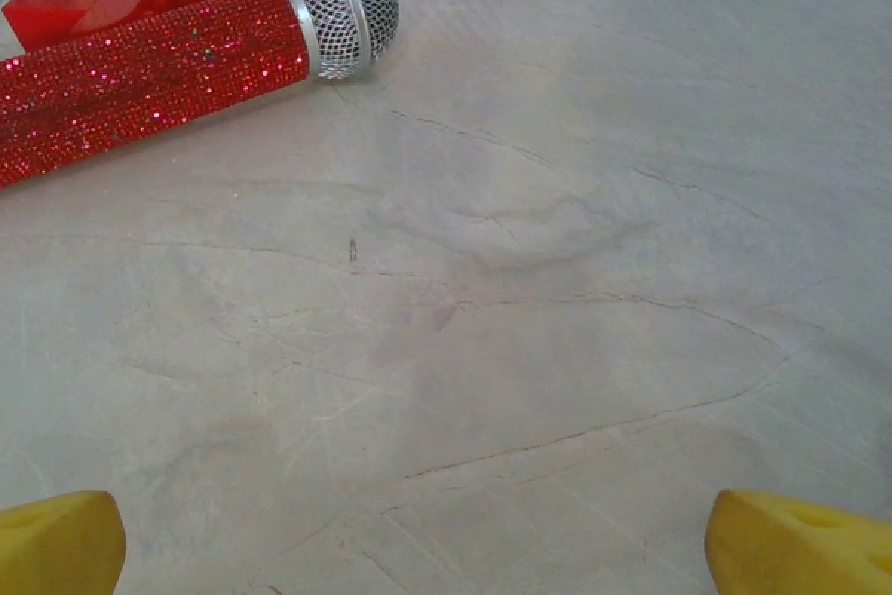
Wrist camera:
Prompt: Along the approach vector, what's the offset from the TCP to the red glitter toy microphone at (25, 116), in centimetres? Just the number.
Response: 14.4

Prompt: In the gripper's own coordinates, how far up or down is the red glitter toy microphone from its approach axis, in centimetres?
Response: up: 4.3

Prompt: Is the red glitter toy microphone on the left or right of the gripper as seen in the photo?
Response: left

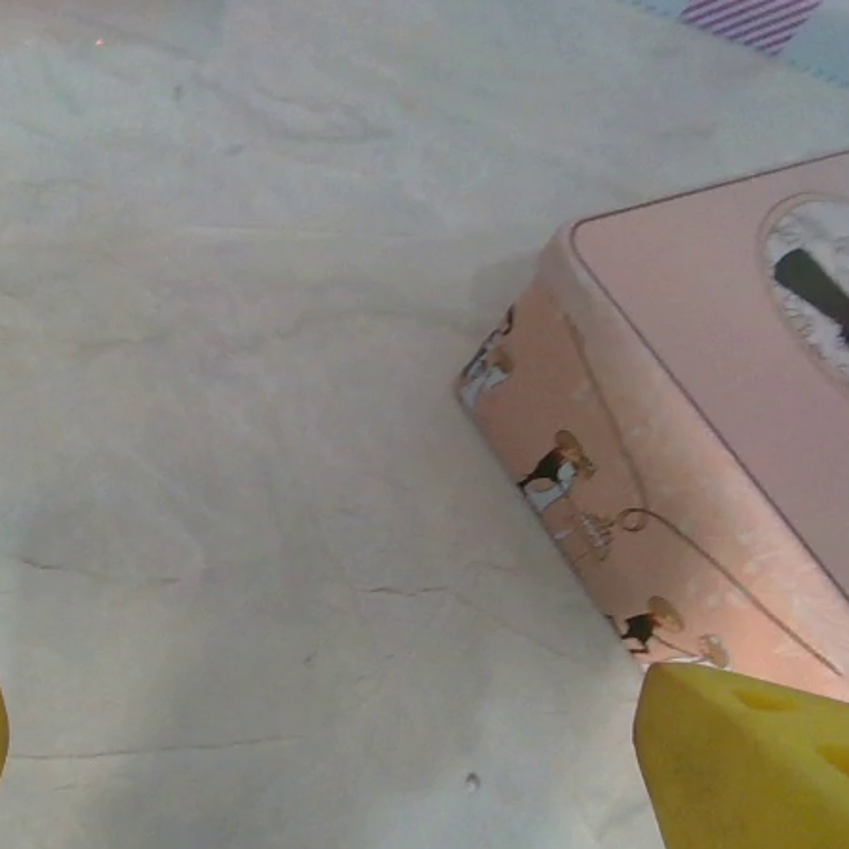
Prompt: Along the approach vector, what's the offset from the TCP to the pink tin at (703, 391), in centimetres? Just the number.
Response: 12.8

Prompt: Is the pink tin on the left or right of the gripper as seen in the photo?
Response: right

